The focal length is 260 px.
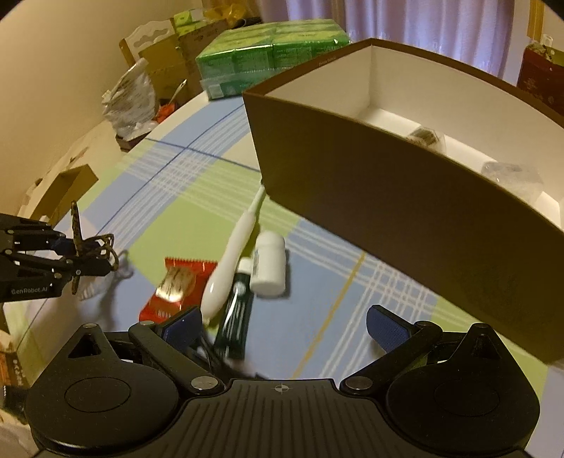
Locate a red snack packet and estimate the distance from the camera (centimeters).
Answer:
(173, 292), 18.7 centimeters

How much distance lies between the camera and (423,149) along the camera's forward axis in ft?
0.376

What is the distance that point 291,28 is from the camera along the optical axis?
392 millimetres

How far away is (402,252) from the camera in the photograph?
0.185m

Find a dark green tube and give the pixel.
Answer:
[234, 317]

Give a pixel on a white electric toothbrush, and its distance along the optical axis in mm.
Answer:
(229, 264), 206 mm

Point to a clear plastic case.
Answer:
[511,176]

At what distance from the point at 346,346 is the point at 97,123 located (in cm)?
178.1

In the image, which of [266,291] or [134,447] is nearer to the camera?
[134,447]

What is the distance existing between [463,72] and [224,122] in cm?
35.2

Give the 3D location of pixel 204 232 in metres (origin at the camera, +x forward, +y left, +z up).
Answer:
(0.257, 0.077, 0.012)

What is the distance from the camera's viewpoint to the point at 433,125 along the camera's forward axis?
0.302 meters

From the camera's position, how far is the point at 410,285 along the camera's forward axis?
19.7 centimetres

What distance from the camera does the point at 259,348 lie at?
18.6 centimetres

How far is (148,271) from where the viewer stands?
23.8cm

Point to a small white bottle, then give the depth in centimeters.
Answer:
(268, 268), 19.6 centimeters

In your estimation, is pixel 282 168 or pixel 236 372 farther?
pixel 282 168

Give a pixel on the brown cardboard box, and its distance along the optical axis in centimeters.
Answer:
(405,218), 15.9 centimeters

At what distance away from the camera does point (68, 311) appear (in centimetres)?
22.0

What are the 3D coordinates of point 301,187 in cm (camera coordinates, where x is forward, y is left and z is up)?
(21.7, -1.7, 4.8)

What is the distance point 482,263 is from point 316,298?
0.419 ft

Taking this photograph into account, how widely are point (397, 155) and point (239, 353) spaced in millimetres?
169

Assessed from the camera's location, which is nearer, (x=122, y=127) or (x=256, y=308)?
(x=256, y=308)
